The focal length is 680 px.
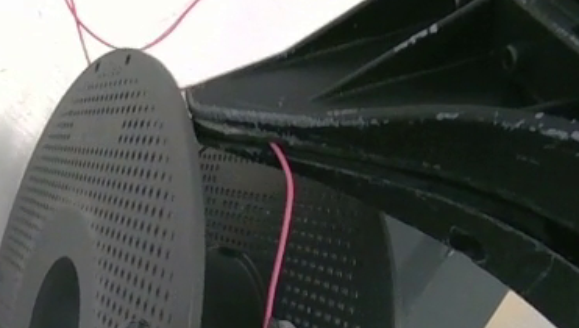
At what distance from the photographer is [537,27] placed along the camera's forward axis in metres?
0.16

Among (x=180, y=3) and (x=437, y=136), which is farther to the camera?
(x=180, y=3)

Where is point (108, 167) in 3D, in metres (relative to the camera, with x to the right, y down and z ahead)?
(-0.055, 0.001, 0.202)

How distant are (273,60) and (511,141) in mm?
73

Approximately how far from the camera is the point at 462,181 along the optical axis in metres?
0.15

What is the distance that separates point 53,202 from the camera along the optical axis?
23.1 centimetres

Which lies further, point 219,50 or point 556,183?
point 219,50

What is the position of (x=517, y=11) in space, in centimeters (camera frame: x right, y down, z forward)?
(5.0, -3.3, 16.1)

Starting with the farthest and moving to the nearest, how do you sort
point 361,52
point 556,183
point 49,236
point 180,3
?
point 180,3
point 49,236
point 361,52
point 556,183

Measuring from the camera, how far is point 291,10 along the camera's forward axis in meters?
0.41

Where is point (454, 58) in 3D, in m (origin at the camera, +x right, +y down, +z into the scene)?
(0.039, -0.025, 0.174)

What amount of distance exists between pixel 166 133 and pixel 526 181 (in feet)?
0.30

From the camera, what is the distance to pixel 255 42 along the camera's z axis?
1.305 feet

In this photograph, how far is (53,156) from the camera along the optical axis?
9.51 inches

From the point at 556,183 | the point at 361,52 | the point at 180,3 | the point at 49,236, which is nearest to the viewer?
the point at 556,183

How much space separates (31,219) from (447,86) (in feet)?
0.52

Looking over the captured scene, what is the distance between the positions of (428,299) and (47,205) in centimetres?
30.8

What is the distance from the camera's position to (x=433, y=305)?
1.555 ft

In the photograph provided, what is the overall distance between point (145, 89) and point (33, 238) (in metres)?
0.08

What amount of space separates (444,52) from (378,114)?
1.18 inches

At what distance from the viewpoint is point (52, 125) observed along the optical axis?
252 mm

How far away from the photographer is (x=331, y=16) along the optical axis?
430 millimetres

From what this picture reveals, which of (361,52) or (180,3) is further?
(180,3)
